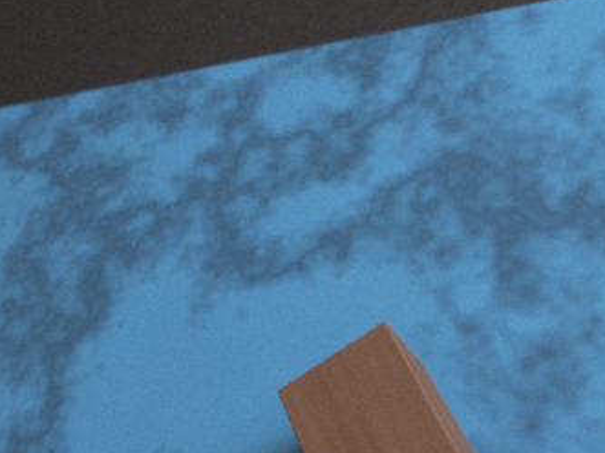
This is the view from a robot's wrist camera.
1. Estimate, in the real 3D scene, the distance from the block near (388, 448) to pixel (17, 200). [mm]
About 326 mm.
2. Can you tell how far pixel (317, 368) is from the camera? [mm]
260 mm or so.
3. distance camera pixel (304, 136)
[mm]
393 mm, roughly.
